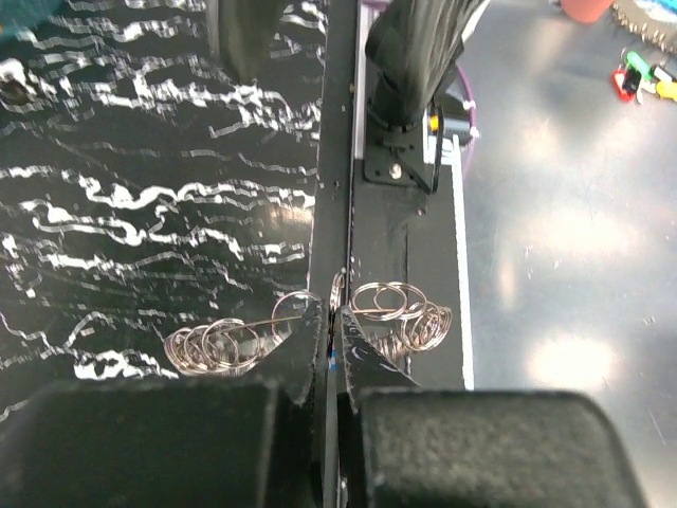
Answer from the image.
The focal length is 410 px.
Give me the depth of the point at (x=603, y=359). (Unit: cm) Leave out the unit. 44.3
So how far away from us is the point at (x=44, y=246) in this picture? (Unit: cm) Leave out the unit. 39.3
Tell me the distance between the camera and the point at (x=607, y=312). (Unit: cm) Leave out the unit. 46.2
Work out how far the point at (x=238, y=320) is from the camera's viewpoint. (Unit: cm) Leave out the unit. 39.9
Between the point at (x=499, y=398) and the point at (x=298, y=199), how much farther out is the latter? (Unit: cm) Leave out the unit. 41.6
What's the distance from my viewpoint to the point at (x=24, y=321)? (Unit: cm) Leave out the unit. 36.9
